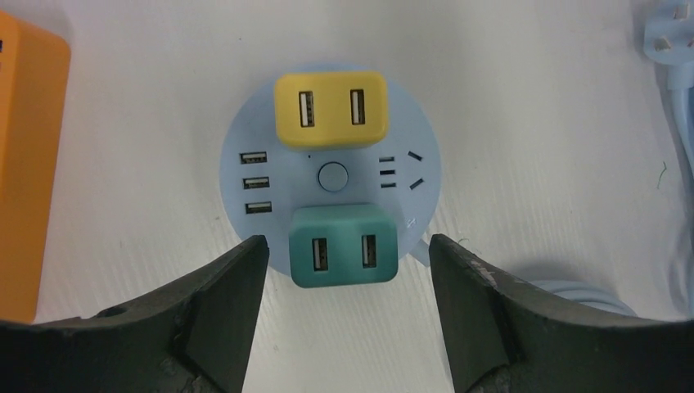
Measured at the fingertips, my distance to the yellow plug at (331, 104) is 2.3 in.
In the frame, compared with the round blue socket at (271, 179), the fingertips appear lower.
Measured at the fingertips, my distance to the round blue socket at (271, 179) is 1.9 in.
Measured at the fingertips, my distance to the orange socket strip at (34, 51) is 6.5 in.
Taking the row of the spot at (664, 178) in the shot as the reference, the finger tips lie below it.
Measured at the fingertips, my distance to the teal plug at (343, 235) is 0.6 in.
